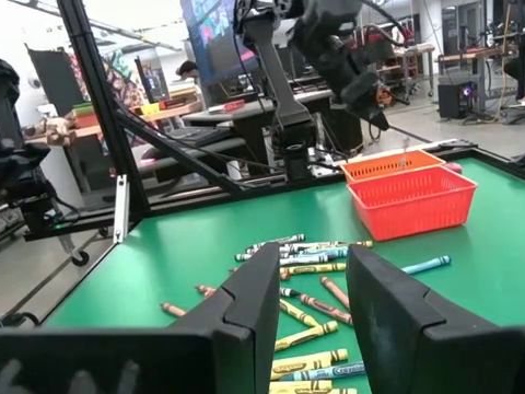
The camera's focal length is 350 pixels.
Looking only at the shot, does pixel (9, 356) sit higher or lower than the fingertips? lower
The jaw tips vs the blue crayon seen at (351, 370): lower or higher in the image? higher
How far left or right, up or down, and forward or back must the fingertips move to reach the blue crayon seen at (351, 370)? 5.2 cm right, 18.8 cm down and 13.3 cm forward
